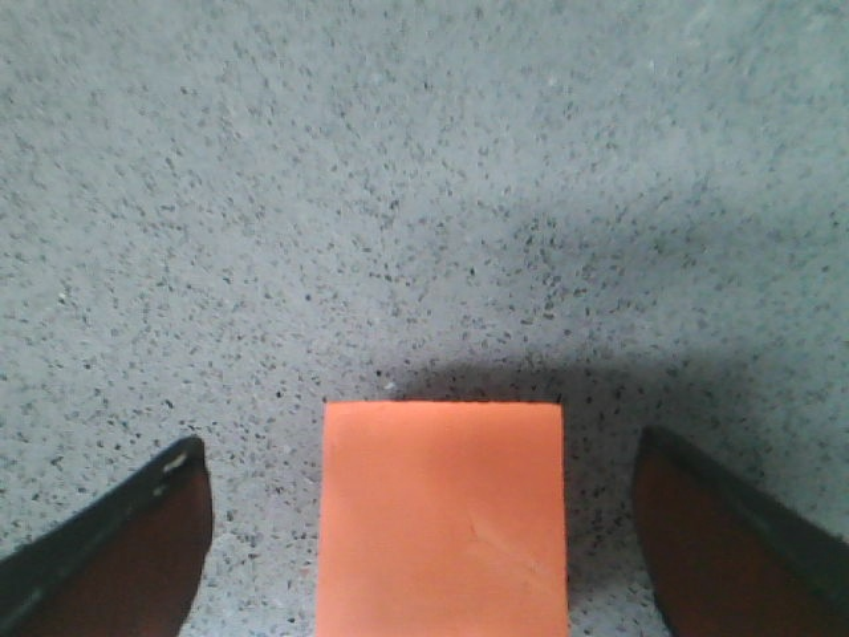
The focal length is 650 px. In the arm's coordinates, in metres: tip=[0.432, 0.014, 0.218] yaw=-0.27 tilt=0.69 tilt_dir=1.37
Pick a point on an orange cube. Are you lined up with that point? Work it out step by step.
Orange cube: pixel (443, 519)
Going straight down, the gripper lands at: (447, 493)
Gap right in the picture ≈ -0.002 m
Gap up in the picture ≈ -0.006 m
Picture right, in the arm's axes = (cos(yaw), sin(yaw)) = (cos(-0.27), sin(-0.27)) = (0.964, -0.267)
Picture up, in the arm's axes = (-sin(yaw), cos(yaw)) = (0.267, 0.964)
Move = gap right × picture right + gap up × picture up = -0.002 × (0.964, -0.267) + (-0.006) × (0.267, 0.964) = (-0.004, -0.005) m
Goal = tip + move = (0.432, 0.014) + (-0.004, -0.005) = (0.428, 0.009) m
Length of the move = √((-0.004)² + (-0.005)²) = 0.006 m
Lined up (within 0.02 m)? 0.006 < 0.02, so yes
